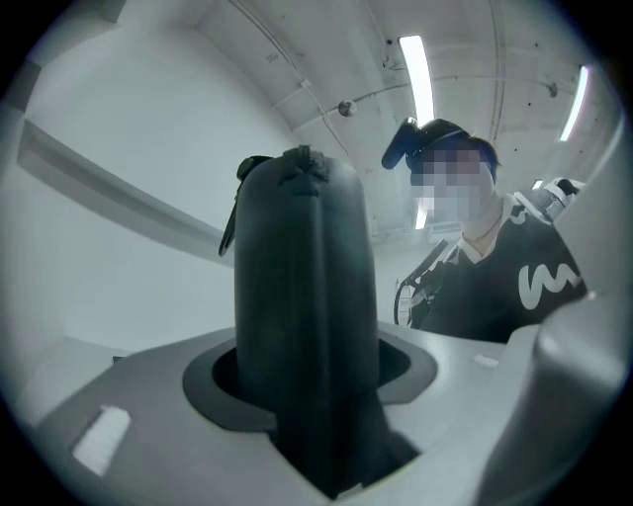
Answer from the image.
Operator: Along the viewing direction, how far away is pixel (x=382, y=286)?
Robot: 3.84 m
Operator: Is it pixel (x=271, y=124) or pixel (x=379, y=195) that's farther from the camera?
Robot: Pixel (x=379, y=195)
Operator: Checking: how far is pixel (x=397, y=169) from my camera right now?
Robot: 2.28 m
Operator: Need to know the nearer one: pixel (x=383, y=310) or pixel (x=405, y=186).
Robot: Pixel (x=405, y=186)
